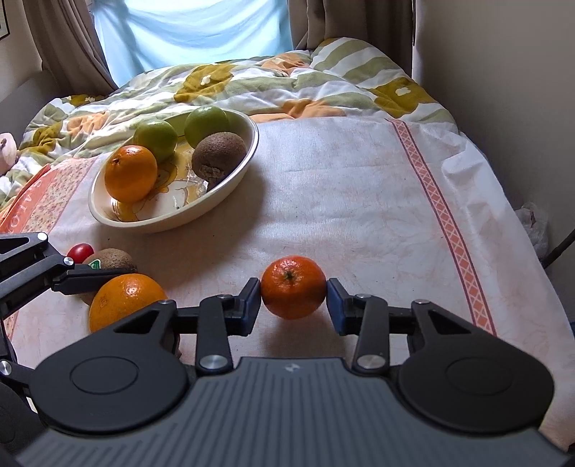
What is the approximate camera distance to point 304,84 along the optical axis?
0.757 m

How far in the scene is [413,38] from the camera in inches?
38.62

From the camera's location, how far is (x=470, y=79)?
2.257ft

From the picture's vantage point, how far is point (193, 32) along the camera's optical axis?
3.779 feet

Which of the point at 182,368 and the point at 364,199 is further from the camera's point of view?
the point at 364,199

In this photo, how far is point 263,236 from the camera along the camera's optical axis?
0.712 ft

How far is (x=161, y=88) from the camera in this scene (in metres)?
0.944

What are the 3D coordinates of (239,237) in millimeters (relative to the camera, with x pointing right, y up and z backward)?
(-42, -13, -219)

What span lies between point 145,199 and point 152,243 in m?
0.061

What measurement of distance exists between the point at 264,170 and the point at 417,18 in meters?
1.258

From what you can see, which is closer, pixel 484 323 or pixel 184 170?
pixel 484 323

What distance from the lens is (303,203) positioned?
238 mm

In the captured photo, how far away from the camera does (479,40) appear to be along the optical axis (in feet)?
1.833

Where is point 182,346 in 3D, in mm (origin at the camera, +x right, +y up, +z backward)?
(-75, -87, -161)

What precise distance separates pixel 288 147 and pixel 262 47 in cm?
130.6

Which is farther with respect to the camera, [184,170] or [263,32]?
[263,32]

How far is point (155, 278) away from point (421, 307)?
0.196m
